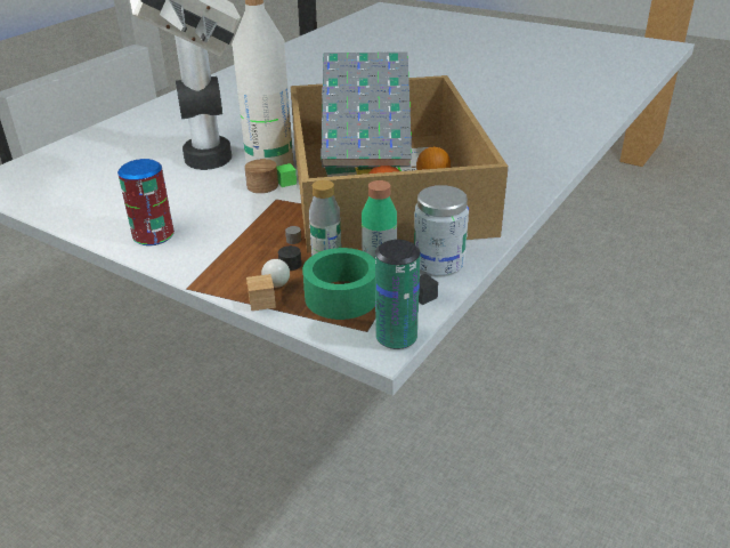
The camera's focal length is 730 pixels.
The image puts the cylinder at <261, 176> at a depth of 124.6 centimetres.
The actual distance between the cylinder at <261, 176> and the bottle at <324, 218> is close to 28.7 centimetres.
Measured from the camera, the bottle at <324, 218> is 100.3 centimetres away.
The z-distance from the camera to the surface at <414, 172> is 105.0 centimetres.
